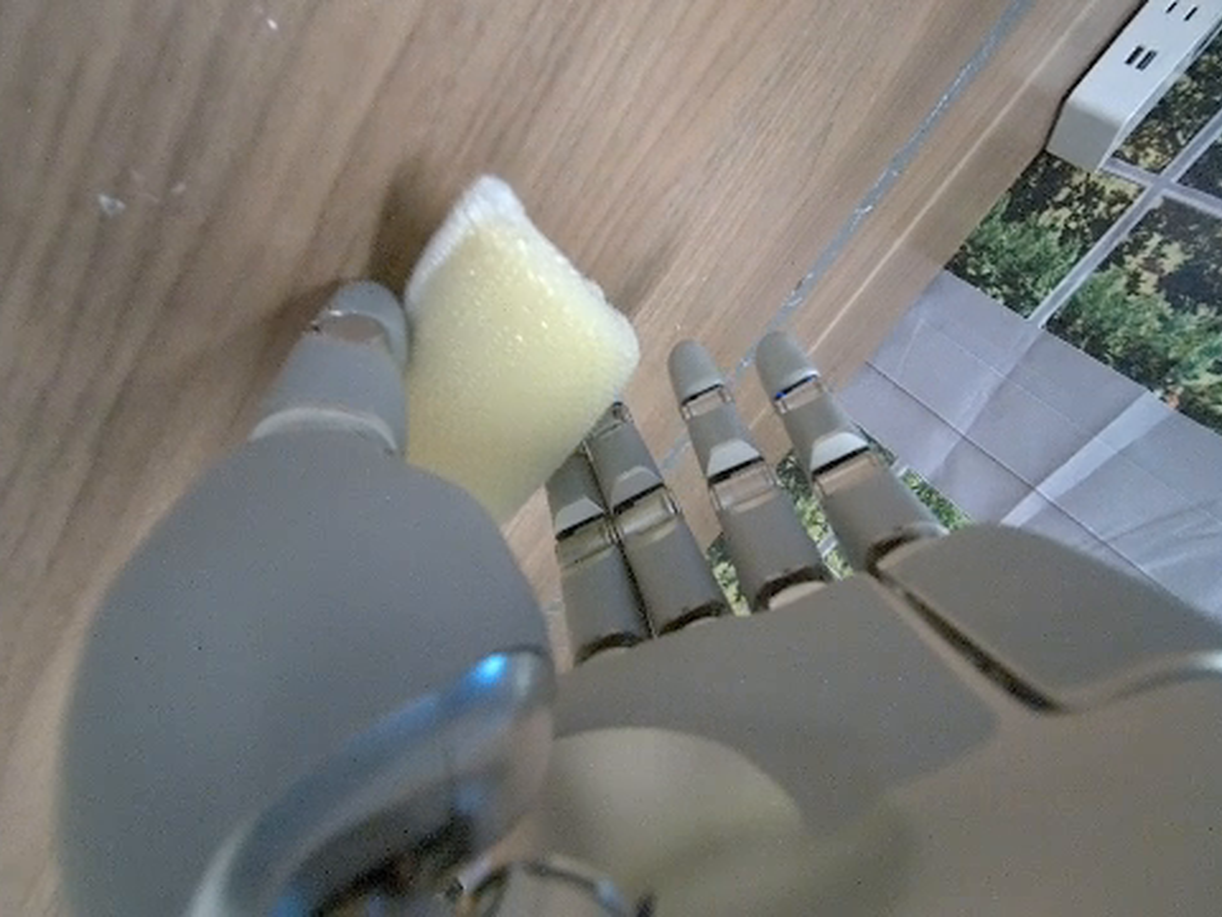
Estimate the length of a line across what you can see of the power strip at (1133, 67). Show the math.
Physical size ~ 4.7 cm
Opposite edges: (1110, 47), (1162, 92)
Size in pixels = sqrt((1162 - 1110)**2 + (92 - 47)**2) = 69 px
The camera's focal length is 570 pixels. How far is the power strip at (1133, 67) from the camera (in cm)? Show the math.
Distance = focal length * physical size / size in pixels = 570 * 4.7 / 69 = 38.8 cm
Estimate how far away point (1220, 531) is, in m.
0.416
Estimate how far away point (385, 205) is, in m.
0.125
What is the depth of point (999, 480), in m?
0.488
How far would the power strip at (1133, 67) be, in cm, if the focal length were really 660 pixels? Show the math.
Distance = focal length * physical size / size in pixels = 660 * 4.7 / 69 = 45.0 cm
